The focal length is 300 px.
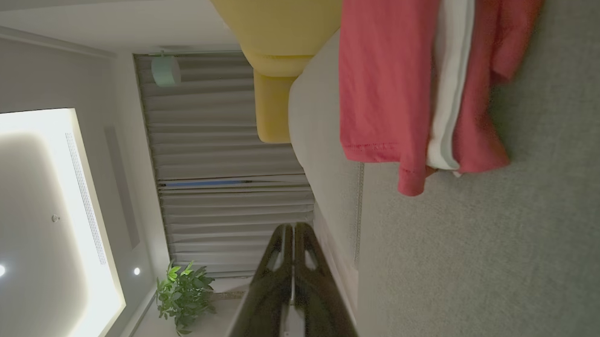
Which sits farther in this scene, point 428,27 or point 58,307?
point 58,307

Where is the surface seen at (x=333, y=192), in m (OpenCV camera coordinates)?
(0.078, 0.058, 0.701)

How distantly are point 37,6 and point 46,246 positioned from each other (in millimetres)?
1966

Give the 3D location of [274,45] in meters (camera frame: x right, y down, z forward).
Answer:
(-0.104, -0.480, 1.240)

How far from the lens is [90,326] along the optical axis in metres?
2.742

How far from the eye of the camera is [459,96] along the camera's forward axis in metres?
0.151

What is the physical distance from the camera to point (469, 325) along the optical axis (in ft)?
0.545

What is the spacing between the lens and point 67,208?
2755 mm

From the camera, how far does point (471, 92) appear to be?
14.7 centimetres

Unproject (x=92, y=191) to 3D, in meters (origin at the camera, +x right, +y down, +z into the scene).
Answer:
(-2.121, 0.231, 2.935)

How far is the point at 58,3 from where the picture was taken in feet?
5.200

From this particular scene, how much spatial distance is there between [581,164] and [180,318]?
3.752 meters

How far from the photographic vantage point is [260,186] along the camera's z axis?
385.3 cm

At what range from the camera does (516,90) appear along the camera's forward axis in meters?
0.146

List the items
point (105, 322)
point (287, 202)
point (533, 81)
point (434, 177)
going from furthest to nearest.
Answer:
point (287, 202) → point (105, 322) → point (434, 177) → point (533, 81)

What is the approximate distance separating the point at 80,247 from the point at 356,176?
3.366 meters

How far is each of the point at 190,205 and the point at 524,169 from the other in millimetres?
4057

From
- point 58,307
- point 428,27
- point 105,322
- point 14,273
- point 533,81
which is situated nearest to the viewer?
point 533,81

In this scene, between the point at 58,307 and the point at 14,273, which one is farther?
the point at 58,307

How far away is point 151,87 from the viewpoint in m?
3.521

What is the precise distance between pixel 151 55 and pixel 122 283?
8.750 ft

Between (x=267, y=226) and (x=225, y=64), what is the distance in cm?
203.2

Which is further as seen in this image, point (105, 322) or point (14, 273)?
point (105, 322)
